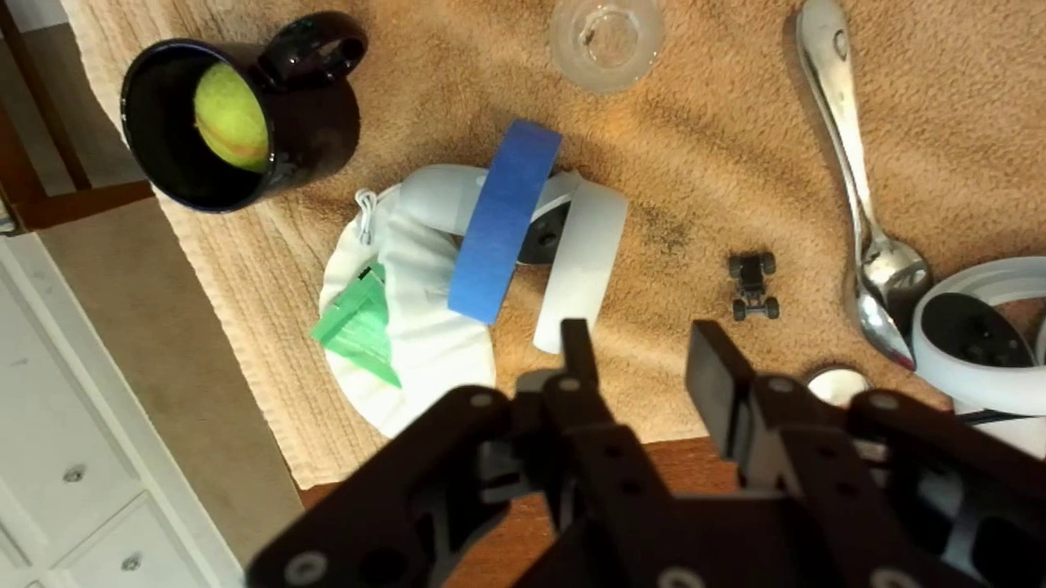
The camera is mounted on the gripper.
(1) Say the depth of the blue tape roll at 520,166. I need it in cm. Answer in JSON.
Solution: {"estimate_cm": 30}
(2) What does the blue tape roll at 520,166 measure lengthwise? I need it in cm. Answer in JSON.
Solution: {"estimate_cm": 11}
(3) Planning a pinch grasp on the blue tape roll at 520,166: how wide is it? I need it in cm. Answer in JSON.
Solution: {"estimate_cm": 3}
